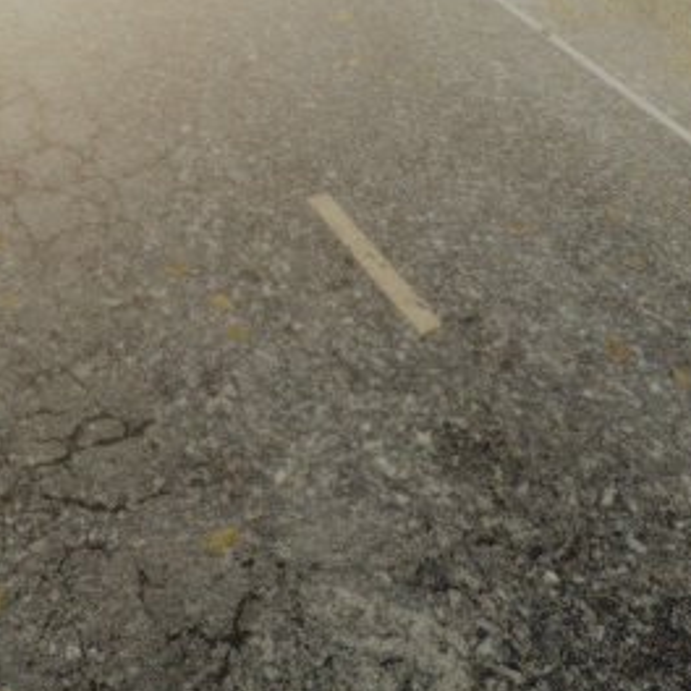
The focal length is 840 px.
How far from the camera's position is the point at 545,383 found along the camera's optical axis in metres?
4.95

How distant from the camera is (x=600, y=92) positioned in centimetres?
766

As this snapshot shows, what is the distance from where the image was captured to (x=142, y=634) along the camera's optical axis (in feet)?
12.9

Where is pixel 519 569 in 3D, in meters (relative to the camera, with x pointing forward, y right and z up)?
(4.11, 0.88, -1.10)

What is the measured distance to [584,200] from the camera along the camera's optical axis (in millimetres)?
6323

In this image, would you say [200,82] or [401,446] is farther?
[200,82]

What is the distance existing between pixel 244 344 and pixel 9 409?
125 centimetres

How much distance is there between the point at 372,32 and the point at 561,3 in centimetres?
266

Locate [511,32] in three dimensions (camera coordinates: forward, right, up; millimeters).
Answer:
(8381, 1752, 3260)

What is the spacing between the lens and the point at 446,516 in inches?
170

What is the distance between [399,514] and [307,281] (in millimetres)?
1796

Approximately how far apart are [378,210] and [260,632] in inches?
124

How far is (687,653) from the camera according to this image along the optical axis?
3.82m

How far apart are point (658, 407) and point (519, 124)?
10.5ft

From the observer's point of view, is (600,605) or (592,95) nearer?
(600,605)

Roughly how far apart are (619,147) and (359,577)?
4632 mm

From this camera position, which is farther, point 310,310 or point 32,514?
point 310,310

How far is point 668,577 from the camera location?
408 cm

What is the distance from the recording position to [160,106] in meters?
6.79

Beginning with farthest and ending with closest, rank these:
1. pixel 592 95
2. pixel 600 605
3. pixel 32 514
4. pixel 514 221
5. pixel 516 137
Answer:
pixel 592 95
pixel 516 137
pixel 514 221
pixel 32 514
pixel 600 605

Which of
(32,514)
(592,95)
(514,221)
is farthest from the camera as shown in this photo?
(592,95)

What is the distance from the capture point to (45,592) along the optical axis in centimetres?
408

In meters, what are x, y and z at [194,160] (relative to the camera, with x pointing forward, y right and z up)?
(6.32, -1.05, 1.37)
